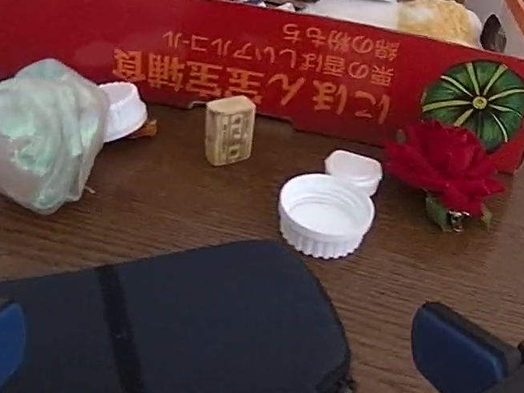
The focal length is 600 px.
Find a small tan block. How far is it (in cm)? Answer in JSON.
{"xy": [230, 132], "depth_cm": 29.3}
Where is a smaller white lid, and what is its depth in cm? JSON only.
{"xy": [354, 169], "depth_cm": 28.7}
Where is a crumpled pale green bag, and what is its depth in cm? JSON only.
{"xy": [38, 140], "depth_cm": 24.2}
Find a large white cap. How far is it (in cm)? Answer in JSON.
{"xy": [326, 216], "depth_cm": 25.5}
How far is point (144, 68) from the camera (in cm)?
33.2
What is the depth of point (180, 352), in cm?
17.0
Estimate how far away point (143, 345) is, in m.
0.171
